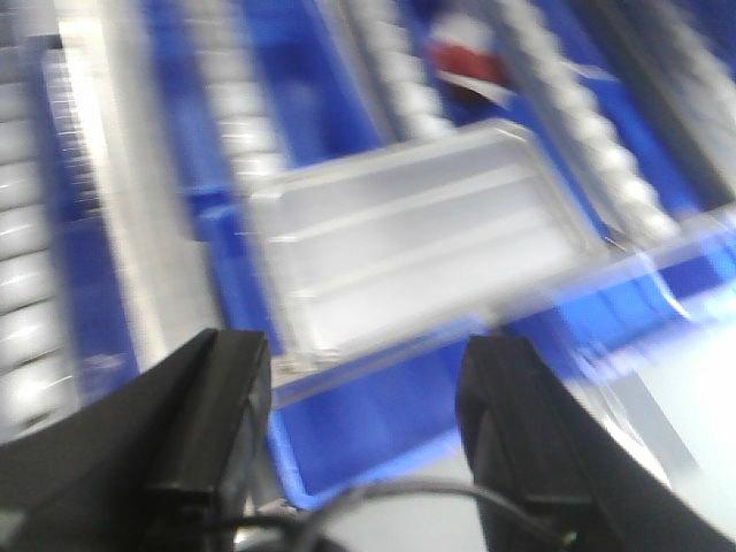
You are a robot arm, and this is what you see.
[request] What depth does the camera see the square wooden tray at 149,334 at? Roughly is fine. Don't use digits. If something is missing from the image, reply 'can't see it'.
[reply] can't see it
